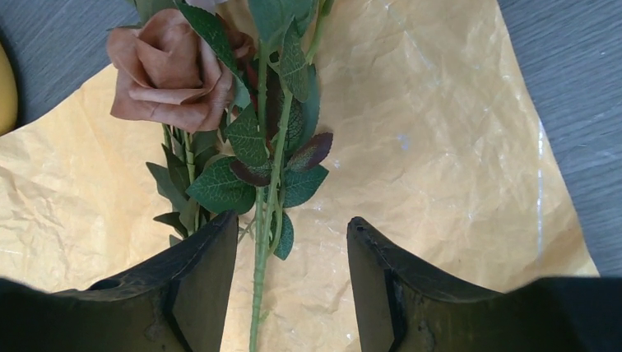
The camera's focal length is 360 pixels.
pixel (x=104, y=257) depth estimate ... 267mm.
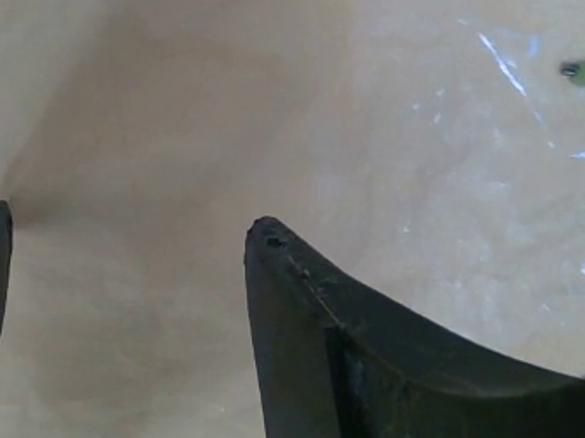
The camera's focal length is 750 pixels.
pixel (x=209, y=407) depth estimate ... 179mm.
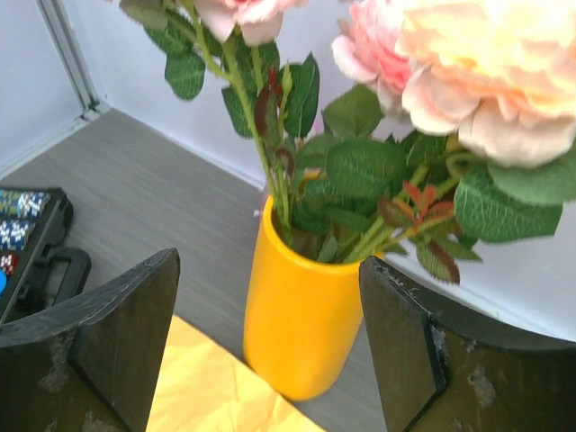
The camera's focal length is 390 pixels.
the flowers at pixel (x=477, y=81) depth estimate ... 112mm.
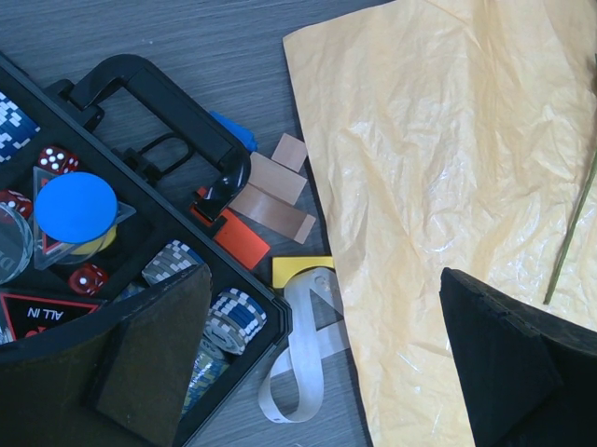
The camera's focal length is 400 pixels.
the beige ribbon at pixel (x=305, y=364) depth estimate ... 335mm.
